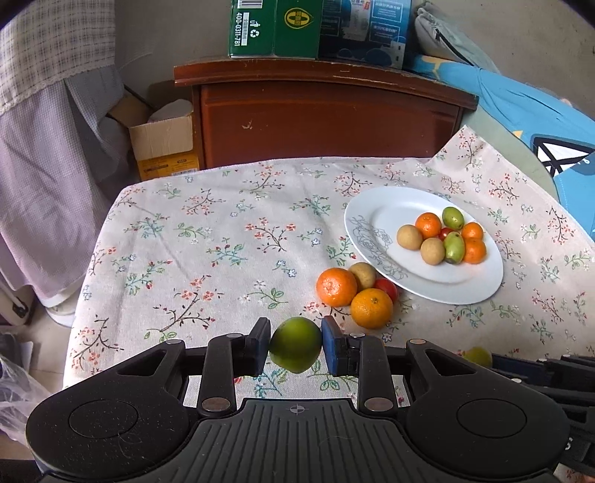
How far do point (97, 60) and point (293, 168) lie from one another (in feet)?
1.447

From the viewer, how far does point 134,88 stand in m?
0.565

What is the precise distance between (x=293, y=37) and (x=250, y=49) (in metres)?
0.057

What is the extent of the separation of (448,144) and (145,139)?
55.6 cm

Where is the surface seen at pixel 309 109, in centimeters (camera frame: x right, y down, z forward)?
(1.6, -21.1, 36.0)

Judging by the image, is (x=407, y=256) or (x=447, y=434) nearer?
(x=447, y=434)

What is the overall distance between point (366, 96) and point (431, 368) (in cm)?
39.9

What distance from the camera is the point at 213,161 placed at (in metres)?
0.382

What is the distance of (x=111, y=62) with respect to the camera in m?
0.374

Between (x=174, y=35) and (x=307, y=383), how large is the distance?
2.692 ft

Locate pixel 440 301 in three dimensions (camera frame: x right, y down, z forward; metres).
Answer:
(0.130, 0.041, 0.227)

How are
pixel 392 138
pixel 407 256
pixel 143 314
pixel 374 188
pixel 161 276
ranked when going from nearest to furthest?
pixel 143 314 < pixel 161 276 < pixel 407 256 < pixel 374 188 < pixel 392 138

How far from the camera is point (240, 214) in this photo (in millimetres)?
325

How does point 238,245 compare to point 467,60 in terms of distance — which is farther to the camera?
point 467,60

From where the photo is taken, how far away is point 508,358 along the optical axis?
0.492 feet

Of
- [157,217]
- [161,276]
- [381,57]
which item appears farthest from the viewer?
[381,57]

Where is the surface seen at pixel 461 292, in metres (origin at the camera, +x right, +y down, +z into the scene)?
(0.163, 0.036, 0.241)

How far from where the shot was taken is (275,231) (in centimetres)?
30.4

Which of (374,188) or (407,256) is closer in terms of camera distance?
(407,256)

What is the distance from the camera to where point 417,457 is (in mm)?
41

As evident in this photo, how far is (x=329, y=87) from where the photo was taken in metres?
0.338

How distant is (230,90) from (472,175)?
42.2cm

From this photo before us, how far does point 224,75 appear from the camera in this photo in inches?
11.25
